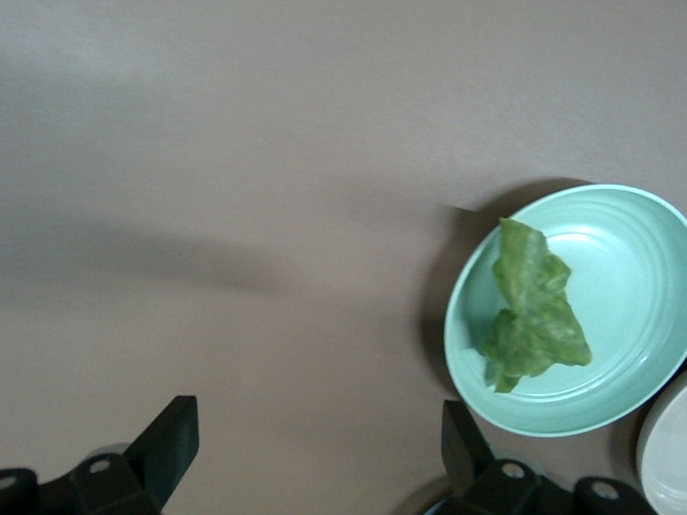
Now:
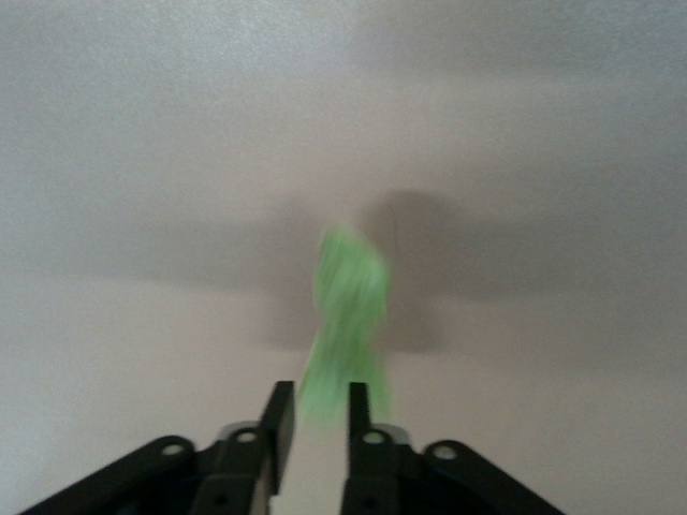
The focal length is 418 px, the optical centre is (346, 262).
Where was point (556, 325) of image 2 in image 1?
[88, 287]
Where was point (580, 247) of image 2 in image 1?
[95, 210]
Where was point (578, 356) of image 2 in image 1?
[113, 324]
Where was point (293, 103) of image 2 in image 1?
out of view
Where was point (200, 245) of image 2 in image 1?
out of view
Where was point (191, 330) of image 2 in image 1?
out of view
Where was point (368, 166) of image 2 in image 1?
out of view
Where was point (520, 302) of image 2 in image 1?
[50, 257]
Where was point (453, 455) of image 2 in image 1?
on the gripper
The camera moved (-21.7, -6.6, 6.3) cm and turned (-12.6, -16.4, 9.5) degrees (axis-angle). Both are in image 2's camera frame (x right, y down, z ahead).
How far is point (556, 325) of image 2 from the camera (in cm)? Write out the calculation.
Same point in image 1: (88, 287)
Lens distortion: small
Corrected for the turn = (88, 287) rotated by (12.6, 16.4, -9.5) degrees = (231, 225)
Parallax in x = 231 - 556 = -325 px
Pixels from centre = 231 - 346 = -115 px
Depth = (focal length · move right - pixels from centre · move ahead) / parallax = (418 · (-21.7) - (-115) · 6.3) / (-325) = (-9070.6 - (-724.5)) / (-325) = -8346.1 / (-325) = 25.7 cm
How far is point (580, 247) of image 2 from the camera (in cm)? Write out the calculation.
Same point in image 1: (95, 210)
Lens distortion: small
Corrected for the turn = (95, 210) rotated by (12.6, 16.4, -9.5) degrees = (219, 155)
Parallax in x = 219 - 580 = -361 px
Pixels from centre = 219 - 346 = -127 px
Depth = (focal length · move right - pixels from centre · move ahead) / parallax = (418 · (-21.7) - (-127) · 6.3) / (-361) = (-9070.6 - (-800.1)) / (-361) = -8270.5 / (-361) = 22.9 cm
